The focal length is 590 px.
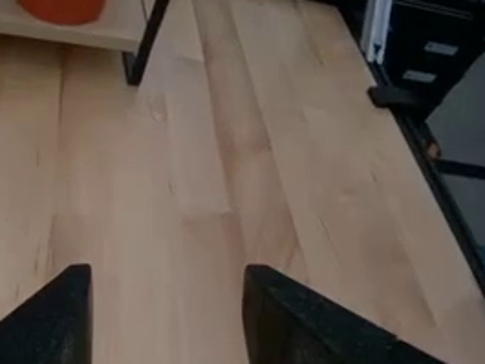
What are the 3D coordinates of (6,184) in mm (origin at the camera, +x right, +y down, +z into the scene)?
(-164, 1, 391)

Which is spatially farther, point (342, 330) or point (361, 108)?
point (361, 108)

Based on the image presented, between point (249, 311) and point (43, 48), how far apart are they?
1.500 feet

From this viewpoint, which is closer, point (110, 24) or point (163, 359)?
point (163, 359)

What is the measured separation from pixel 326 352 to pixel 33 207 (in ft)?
1.132

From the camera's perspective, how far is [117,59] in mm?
532

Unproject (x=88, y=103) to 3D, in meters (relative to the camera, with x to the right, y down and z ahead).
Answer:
(-0.127, -0.065, 0.478)

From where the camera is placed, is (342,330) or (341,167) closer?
(342,330)

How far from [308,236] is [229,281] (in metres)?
0.087

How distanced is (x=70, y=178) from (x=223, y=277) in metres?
0.130

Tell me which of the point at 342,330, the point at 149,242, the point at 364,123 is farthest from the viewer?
the point at 364,123

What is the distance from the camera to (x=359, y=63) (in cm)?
68.7

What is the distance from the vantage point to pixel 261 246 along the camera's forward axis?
44.4 cm

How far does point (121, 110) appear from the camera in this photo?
0.488 meters

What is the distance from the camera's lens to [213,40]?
0.612m

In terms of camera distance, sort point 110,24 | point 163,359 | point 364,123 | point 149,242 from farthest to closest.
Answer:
1. point 364,123
2. point 110,24
3. point 149,242
4. point 163,359

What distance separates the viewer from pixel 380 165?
1.863 feet

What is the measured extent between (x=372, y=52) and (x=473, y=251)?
26.9 centimetres

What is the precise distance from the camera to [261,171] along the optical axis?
502 millimetres

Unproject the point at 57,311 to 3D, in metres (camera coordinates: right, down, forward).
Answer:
(-0.026, 0.018, 0.079)

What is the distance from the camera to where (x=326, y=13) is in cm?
74.2

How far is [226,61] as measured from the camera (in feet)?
1.949

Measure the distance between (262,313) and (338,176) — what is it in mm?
445
